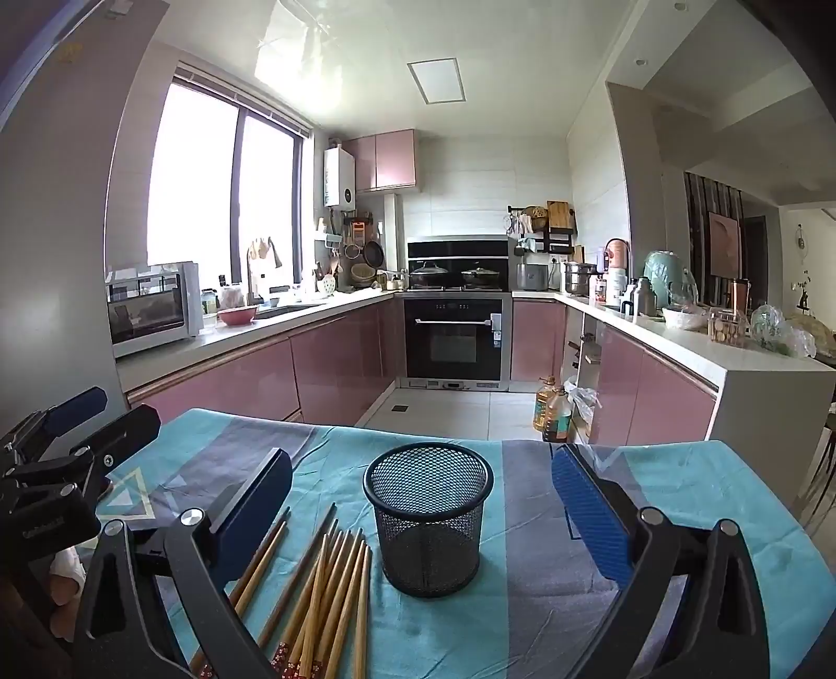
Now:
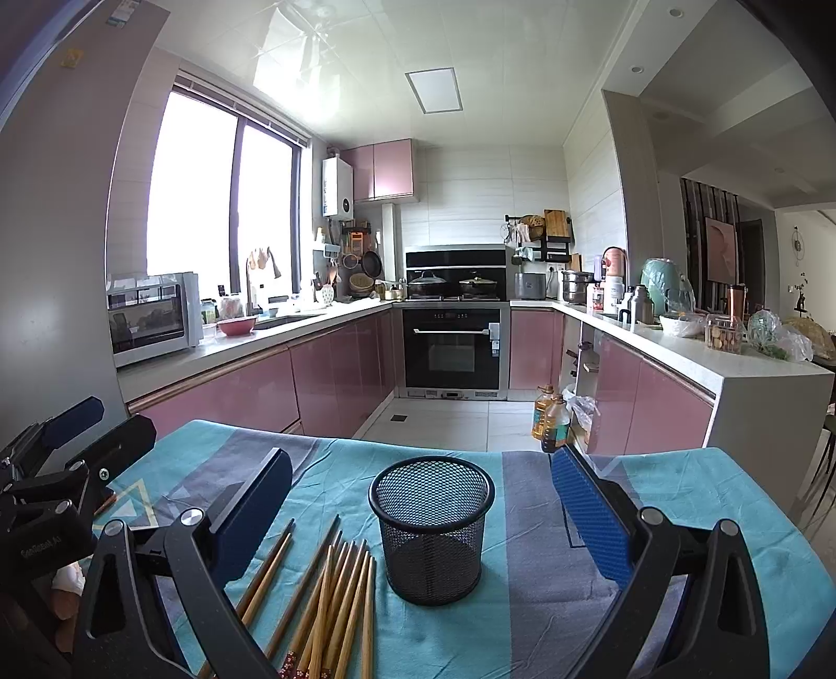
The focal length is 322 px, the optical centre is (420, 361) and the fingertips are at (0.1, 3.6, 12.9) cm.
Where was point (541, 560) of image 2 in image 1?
[541, 551]
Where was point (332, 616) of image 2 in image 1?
[325, 606]
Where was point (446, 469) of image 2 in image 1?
[444, 456]
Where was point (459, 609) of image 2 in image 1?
[456, 601]
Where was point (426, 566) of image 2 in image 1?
[422, 557]
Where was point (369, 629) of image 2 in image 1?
[363, 620]
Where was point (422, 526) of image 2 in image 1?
[417, 514]
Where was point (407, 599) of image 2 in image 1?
[403, 590]
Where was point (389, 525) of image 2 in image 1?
[384, 513]
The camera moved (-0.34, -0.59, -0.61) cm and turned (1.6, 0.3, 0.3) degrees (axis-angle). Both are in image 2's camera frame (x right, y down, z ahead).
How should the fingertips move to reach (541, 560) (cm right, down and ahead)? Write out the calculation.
Match in image 1: (541, 551)
Lens distortion: too large to triangulate
Depth by eye ≈ 23.5 cm
Right of the camera ≈ 10.9 cm
Down from the camera ≈ 17.9 cm
Offset = (right, down, depth) − fingertips = (10.9, 17.9, 23.5) − (0.1, 3.6, 12.9) = (10.8, 14.3, 10.6) cm
Between the fingers? no
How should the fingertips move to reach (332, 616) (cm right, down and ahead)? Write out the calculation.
Match in image 1: (325, 606)
Lens distortion: too large to triangulate
Depth by eye ≈ 18.4 cm
Right of the camera ≈ -6.9 cm
Down from the camera ≈ 19.7 cm
Offset = (right, down, depth) − fingertips = (-6.9, 19.7, 18.4) − (0.1, 3.6, 12.9) = (-7.0, 16.1, 5.5) cm
Between the fingers? no
